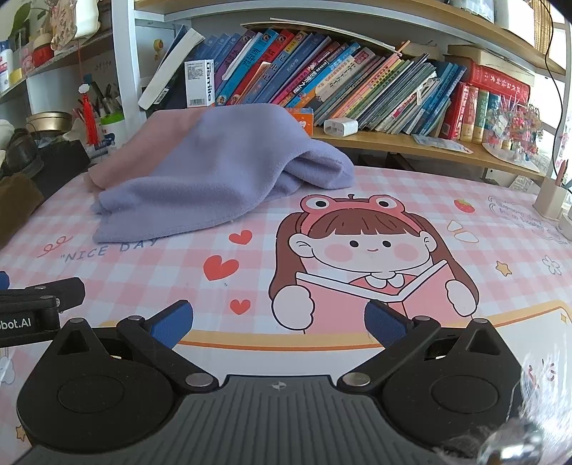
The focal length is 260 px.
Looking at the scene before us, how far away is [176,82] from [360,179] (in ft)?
1.23

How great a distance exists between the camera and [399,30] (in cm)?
44.3

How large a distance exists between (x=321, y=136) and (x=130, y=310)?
1.308 ft

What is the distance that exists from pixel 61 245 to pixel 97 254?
0.269 ft

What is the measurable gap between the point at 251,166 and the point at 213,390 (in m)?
0.28

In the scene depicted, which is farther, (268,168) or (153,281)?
(268,168)

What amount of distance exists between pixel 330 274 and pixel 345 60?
0.41 m

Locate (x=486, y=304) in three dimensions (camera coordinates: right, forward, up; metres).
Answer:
(0.204, 0.193, -0.064)

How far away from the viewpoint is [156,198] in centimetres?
30.7

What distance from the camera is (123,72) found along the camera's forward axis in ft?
1.16

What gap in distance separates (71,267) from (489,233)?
21.01 inches

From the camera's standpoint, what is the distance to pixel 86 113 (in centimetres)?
41.5

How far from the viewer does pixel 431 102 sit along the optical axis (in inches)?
16.70

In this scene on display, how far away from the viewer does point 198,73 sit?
38.7 cm

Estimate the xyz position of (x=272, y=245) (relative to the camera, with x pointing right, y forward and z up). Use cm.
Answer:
(-0.4, 27.2, -0.7)

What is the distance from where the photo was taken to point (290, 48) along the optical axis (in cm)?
40.1

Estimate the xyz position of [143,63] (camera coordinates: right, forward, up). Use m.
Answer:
(-0.278, 0.418, 0.366)

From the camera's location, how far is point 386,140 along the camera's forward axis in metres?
0.45

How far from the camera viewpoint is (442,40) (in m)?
0.41

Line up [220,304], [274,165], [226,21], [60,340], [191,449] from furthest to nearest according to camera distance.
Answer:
[226,21]
[274,165]
[220,304]
[60,340]
[191,449]

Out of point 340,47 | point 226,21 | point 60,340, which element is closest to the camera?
point 60,340

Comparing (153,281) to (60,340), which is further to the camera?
(153,281)
